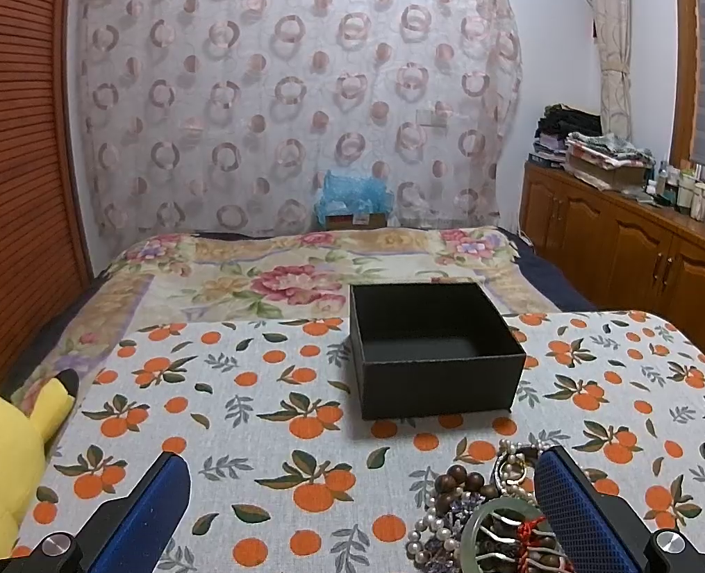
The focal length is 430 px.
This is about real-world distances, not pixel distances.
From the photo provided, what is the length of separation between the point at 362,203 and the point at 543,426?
1.885 meters

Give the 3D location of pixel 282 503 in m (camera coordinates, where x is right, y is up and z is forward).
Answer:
(-0.047, -0.140, 0.250)

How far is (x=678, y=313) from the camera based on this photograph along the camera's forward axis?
1.206m

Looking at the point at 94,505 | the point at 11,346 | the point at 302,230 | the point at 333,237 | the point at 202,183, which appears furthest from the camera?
the point at 302,230

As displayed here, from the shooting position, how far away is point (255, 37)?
1803 millimetres

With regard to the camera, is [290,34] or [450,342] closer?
[450,342]

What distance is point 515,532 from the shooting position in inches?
8.10

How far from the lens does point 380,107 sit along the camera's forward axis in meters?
2.051

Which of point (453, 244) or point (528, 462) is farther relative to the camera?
point (453, 244)

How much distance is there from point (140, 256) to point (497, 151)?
1822mm

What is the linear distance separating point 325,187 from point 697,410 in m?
2.027

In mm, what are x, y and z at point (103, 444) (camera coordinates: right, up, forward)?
(-203, -122, 286)

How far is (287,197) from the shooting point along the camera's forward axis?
217.0 cm

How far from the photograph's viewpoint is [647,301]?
137.5 cm

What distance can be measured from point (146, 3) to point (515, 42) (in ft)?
6.256

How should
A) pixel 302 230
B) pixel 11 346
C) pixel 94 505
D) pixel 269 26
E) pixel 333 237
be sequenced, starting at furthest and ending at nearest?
pixel 302 230 → pixel 269 26 → pixel 333 237 → pixel 11 346 → pixel 94 505

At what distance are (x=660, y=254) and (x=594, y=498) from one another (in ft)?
5.408

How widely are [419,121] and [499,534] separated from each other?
7.043 ft

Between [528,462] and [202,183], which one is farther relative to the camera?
[202,183]

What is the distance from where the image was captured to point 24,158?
83.3cm

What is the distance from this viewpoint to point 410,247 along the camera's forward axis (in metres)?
1.473

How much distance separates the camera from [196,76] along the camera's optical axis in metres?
1.829

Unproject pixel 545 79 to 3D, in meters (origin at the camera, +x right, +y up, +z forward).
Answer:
(1.059, 1.189, 2.023)
